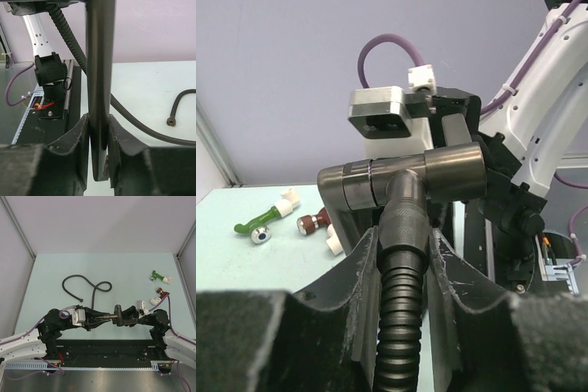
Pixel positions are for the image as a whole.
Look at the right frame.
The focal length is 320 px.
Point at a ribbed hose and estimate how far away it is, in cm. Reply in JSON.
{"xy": [401, 327], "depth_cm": 10.8}
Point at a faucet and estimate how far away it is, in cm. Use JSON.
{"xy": [447, 173], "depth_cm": 17.0}
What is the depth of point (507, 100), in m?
0.37
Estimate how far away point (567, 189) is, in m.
0.66
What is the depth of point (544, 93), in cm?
36.3
